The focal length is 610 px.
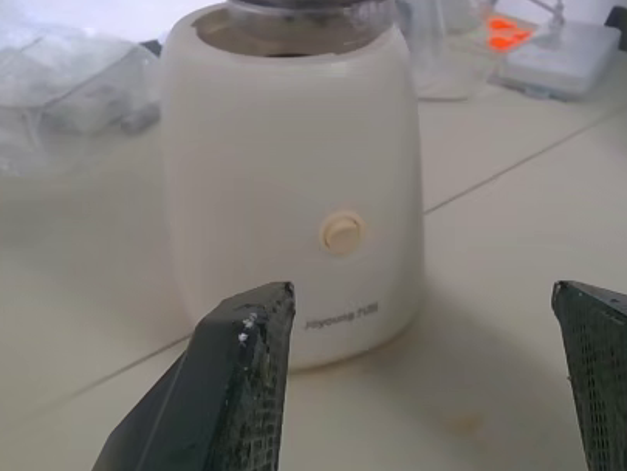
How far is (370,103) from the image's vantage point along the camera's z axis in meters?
0.262

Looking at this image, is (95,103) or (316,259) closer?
(316,259)

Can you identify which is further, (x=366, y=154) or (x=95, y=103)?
(x=95, y=103)

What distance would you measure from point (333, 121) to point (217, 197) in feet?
0.196

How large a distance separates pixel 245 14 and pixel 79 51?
323 millimetres

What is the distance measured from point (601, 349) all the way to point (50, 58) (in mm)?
534

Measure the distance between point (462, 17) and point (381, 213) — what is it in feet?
1.720

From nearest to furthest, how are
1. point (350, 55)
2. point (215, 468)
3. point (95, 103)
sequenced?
point (215, 468) → point (350, 55) → point (95, 103)

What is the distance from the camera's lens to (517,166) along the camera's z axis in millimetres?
458

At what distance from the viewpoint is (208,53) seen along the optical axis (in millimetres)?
246

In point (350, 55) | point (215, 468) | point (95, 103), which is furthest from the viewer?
point (95, 103)

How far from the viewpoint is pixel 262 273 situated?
0.280m

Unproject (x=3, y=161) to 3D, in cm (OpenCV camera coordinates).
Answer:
(-22.3, -5.3, 46.2)

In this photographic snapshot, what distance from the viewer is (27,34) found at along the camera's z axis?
1.780 ft

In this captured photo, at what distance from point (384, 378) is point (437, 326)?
4.8 centimetres

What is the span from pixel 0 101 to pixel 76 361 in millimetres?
269

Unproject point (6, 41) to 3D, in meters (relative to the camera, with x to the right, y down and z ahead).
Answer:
(-0.251, -0.160, 0.526)

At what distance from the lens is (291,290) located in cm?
10.4

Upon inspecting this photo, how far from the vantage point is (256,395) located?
73 mm

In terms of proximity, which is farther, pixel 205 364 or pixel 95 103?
pixel 95 103

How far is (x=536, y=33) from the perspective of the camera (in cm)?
65.5

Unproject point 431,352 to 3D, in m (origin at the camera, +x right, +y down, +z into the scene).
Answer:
(0.059, 0.058, 0.299)

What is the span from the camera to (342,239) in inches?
10.97
